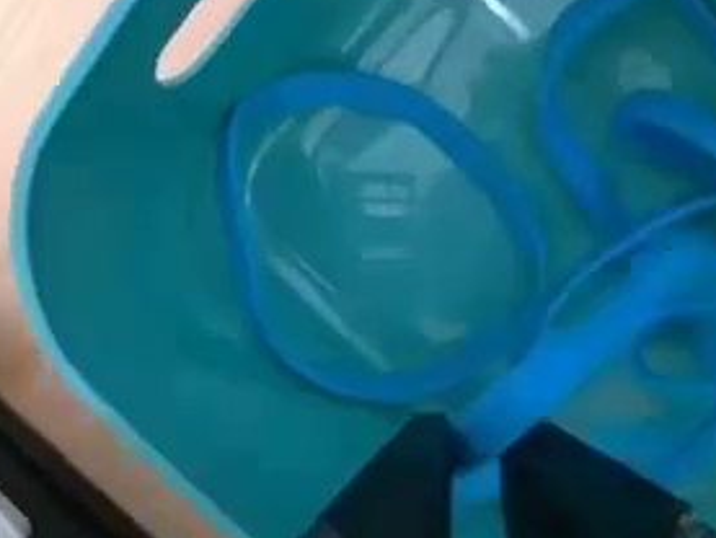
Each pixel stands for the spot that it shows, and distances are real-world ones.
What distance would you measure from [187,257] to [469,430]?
0.211 feet

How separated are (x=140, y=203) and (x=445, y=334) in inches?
2.43

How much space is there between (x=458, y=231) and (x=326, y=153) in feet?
0.092

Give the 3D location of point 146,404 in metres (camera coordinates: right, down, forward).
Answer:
(-0.029, 0.019, 0.115)

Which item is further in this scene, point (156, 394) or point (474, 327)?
point (474, 327)

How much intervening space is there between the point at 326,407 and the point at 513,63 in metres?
0.069

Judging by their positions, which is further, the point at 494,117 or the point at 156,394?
the point at 494,117

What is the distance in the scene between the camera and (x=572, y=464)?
0.084 metres

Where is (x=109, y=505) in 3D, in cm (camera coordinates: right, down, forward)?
(-5.3, 5.0, 17.7)

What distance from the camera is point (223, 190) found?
0.489 feet

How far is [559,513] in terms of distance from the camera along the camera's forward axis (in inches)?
3.02

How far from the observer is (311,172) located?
15.5cm

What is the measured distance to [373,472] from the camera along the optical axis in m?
0.083

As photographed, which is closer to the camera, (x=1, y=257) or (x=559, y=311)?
(x=559, y=311)

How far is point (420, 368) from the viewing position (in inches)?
6.23

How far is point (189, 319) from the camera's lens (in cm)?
13.9

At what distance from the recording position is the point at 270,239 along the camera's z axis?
158 millimetres

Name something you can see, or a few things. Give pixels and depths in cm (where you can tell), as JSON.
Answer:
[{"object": "blue rubber band", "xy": [629, 316]}, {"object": "turquoise basket", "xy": [151, 174], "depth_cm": 13.0}]
